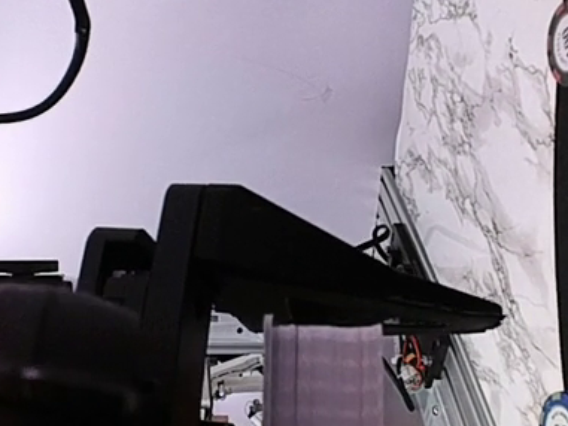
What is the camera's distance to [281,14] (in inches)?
22.37

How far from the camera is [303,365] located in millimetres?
75

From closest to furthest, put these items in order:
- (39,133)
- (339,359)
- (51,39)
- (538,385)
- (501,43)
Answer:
(339,359) < (538,385) < (501,43) < (51,39) < (39,133)

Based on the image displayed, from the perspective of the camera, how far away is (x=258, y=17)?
1.868 ft

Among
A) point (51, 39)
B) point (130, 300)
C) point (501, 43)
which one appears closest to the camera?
point (130, 300)

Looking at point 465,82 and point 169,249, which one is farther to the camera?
point 465,82

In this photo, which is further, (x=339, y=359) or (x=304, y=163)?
(x=304, y=163)

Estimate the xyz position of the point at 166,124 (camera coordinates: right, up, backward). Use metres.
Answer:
(-0.152, 0.114, -0.644)

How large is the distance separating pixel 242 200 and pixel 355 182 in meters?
0.593

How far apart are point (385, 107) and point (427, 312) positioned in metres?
0.547

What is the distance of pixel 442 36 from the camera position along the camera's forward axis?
0.419m

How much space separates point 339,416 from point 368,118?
0.601 meters

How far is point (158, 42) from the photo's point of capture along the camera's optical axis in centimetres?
58.3

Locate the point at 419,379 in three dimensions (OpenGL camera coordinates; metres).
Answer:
(0.125, -0.154, -0.448)

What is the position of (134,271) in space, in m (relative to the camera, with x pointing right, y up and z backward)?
(-0.035, -0.013, -0.116)

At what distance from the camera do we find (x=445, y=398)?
0.411 meters

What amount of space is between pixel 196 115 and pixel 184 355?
56.6 cm

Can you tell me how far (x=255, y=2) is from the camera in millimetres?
559

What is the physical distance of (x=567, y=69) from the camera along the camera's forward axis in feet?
0.636

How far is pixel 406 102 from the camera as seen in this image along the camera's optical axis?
0.545 metres

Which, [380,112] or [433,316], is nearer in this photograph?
[433,316]

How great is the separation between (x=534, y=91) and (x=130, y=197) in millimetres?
571

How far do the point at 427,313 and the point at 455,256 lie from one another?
0.970 feet
